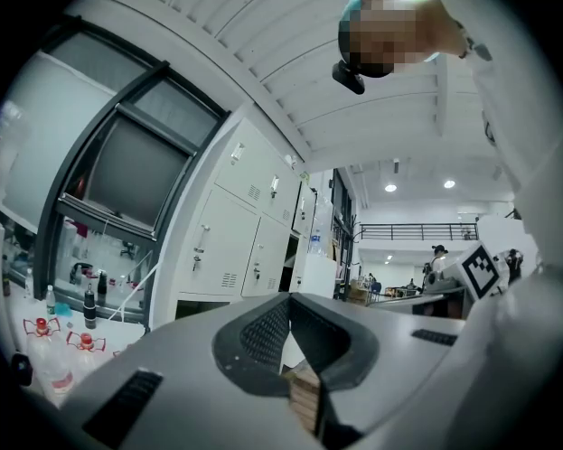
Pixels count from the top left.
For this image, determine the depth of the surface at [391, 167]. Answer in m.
3.904 metres
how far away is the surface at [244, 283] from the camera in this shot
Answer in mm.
628 millimetres
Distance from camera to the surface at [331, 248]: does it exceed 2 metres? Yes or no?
No
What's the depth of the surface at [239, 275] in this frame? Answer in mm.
611 millimetres
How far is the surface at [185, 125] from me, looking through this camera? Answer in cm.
104.0 centimetres
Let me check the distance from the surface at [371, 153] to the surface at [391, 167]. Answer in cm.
391.8 centimetres
